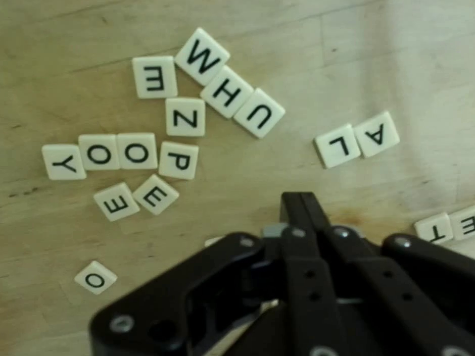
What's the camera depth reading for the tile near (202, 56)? 0.165 m
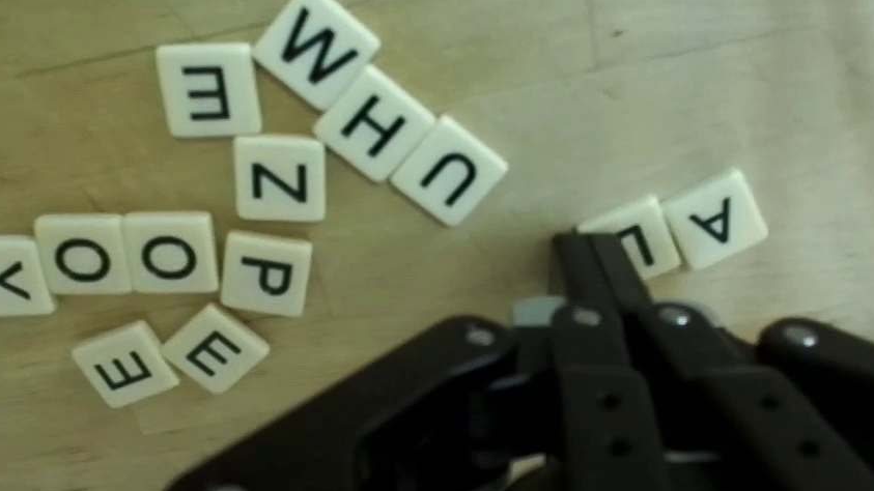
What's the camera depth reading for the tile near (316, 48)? 0.149 m
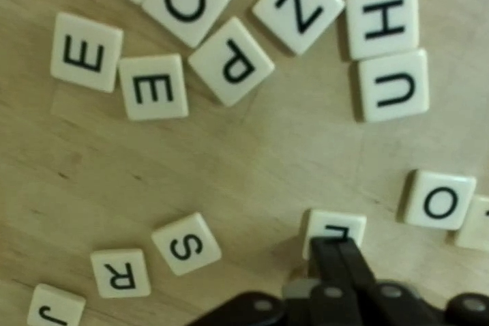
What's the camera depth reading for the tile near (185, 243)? 0.172 m
